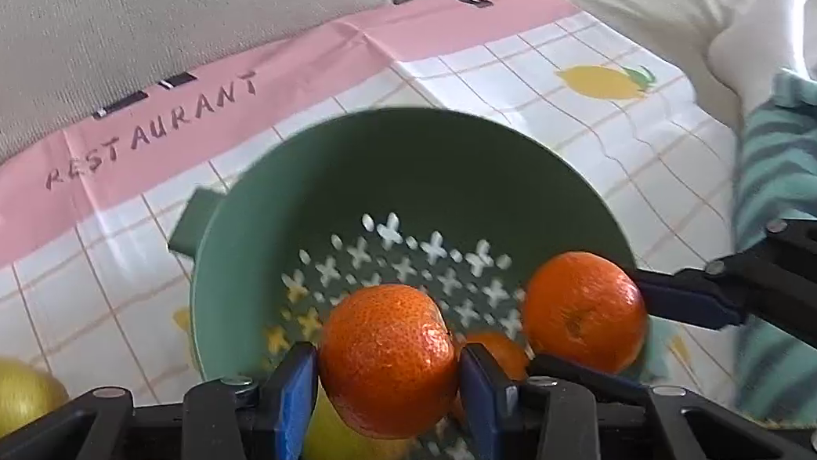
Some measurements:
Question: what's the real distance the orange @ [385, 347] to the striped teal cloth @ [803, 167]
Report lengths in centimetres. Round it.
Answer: Approximately 36cm.

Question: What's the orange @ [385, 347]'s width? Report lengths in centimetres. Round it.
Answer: That'd be about 3cm.

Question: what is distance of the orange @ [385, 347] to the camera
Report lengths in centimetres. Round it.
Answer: About 13cm from the camera.

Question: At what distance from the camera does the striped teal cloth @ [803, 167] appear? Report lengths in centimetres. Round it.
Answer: 33cm.

